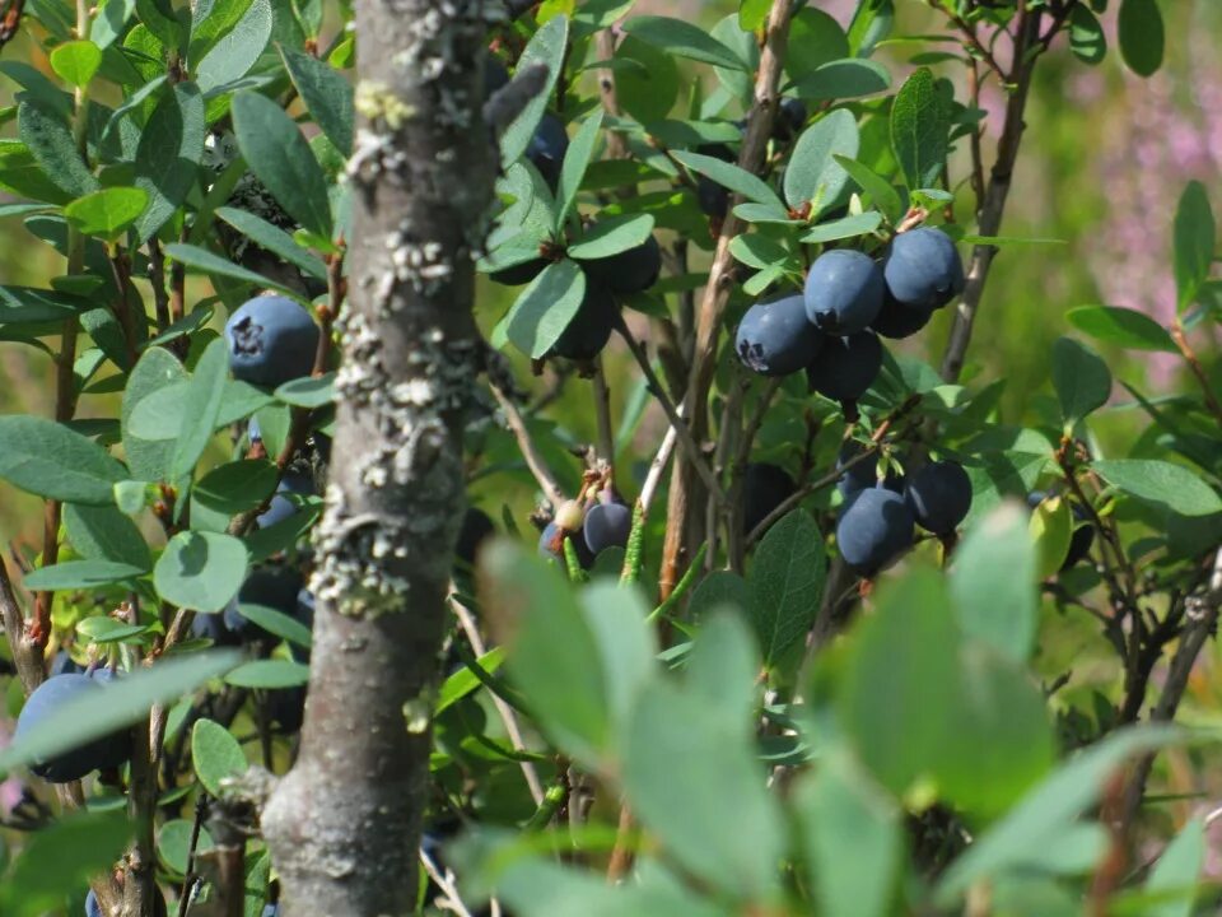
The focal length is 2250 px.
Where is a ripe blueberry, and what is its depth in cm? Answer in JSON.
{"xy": [82, 753], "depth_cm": 23.4}
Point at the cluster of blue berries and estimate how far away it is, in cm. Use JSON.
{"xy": [850, 313], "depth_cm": 24.1}
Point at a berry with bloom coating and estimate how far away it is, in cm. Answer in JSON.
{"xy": [271, 340], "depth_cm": 21.9}
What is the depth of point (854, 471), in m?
0.274
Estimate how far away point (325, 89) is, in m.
0.213
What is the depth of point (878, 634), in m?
0.145
